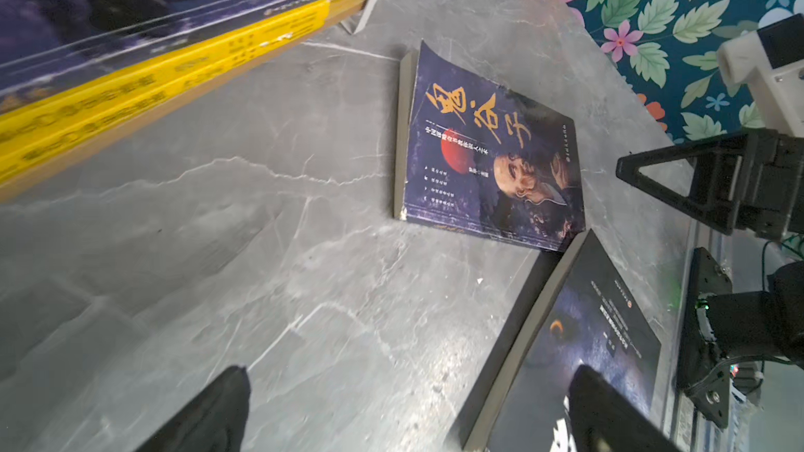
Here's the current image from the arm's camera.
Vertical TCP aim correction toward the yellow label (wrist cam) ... up
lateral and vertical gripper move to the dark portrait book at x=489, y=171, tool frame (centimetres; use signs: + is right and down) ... [7.3, 4.1]
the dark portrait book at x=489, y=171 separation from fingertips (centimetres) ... 23.9
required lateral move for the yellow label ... left
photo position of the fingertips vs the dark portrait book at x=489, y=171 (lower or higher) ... lower
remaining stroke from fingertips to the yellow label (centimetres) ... 7.5
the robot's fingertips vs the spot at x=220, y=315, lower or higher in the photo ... lower
